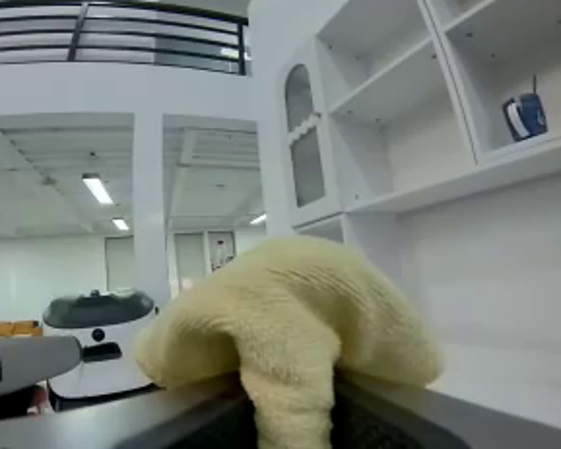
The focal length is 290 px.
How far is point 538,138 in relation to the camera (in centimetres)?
37.1

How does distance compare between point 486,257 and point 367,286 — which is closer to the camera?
point 367,286

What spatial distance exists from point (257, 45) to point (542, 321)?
104.43 inches

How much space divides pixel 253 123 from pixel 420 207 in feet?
6.318

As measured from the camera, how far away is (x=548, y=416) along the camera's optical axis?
18.90 inches

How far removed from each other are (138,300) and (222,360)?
138.2 centimetres

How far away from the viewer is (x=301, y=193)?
3.321ft

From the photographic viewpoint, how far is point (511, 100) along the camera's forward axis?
0.421 meters

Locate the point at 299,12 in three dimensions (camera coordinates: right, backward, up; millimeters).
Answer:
(101, -1577, 1296)

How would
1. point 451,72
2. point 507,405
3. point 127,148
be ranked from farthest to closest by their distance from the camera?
1. point 127,148
2. point 507,405
3. point 451,72

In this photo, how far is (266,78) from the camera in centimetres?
210.6

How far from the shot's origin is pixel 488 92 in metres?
0.559

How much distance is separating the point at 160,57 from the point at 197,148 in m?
1.022

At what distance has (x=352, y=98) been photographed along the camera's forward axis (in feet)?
2.587

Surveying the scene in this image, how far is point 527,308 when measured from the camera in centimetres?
57.2

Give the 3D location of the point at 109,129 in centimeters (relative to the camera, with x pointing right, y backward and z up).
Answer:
(-167.3, -261.6, 92.8)

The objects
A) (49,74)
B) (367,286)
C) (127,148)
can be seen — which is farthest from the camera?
(127,148)

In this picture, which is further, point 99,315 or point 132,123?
point 132,123

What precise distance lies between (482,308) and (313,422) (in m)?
0.835

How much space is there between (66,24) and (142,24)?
0.702 metres

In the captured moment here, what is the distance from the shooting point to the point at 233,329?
0.079 metres

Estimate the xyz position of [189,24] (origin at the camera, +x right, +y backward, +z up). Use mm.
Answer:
(-913, -2520, 1948)

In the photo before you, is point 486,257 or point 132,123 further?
point 132,123
